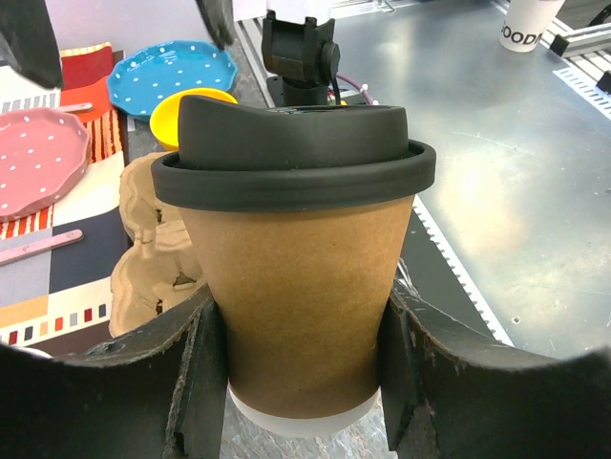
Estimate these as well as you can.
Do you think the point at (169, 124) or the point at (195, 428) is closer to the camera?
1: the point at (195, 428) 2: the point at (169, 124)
1: the point at (195, 428)
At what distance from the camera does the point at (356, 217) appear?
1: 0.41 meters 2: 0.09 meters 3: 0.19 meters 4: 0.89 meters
2: 0.09 meters
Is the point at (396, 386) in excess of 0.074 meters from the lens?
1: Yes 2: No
1: Yes
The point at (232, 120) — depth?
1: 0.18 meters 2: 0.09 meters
2: 0.09 meters
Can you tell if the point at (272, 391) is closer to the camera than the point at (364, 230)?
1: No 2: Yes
1: No
